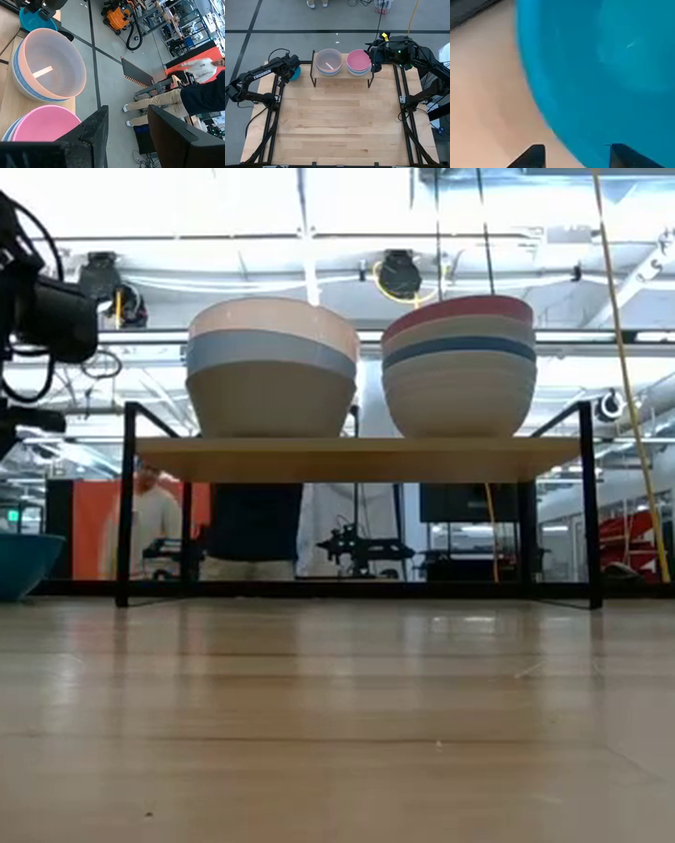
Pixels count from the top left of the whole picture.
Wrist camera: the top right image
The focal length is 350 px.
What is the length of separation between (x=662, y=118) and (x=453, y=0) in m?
0.129

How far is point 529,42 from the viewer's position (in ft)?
0.445

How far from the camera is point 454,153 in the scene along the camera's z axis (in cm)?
20.4

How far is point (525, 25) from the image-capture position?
0.135 metres

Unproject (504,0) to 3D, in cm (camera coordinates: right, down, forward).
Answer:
(-3.4, -4.9, 20.4)

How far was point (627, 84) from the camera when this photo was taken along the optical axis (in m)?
0.198

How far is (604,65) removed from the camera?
0.639 ft

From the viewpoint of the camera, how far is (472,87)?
20.4 centimetres

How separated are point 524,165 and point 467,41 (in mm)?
134

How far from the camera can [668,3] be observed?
198 millimetres

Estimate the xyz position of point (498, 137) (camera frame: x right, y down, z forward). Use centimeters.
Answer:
(-3.9, 3.3, 20.8)

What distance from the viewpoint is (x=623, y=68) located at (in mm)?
198

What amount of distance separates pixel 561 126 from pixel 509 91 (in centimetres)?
7.6

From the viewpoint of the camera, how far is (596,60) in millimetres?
192

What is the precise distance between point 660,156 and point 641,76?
0.051 metres

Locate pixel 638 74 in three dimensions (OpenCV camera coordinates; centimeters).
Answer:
(4.3, -0.5, 20.0)
